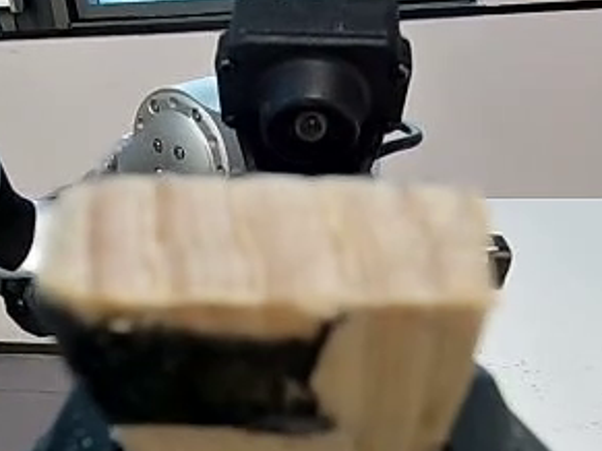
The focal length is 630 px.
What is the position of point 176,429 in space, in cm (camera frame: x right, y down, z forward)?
(-1.2, 1.9, 5.7)

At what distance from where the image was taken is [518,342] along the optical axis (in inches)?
20.25

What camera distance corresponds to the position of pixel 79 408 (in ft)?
0.230

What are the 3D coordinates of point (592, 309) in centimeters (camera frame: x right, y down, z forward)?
(26.4, 7.6, 55.9)

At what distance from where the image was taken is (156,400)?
0.055 metres

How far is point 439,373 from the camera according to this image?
0.054 metres

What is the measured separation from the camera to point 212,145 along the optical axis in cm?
27.3

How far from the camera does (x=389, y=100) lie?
0.179 meters

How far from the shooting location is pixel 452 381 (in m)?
0.055

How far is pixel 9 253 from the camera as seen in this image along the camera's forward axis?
0.365m

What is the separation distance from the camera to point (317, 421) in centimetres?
5.7

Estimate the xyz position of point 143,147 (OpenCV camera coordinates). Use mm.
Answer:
(-70, -34, 290)

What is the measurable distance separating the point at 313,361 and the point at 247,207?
0.56 inches
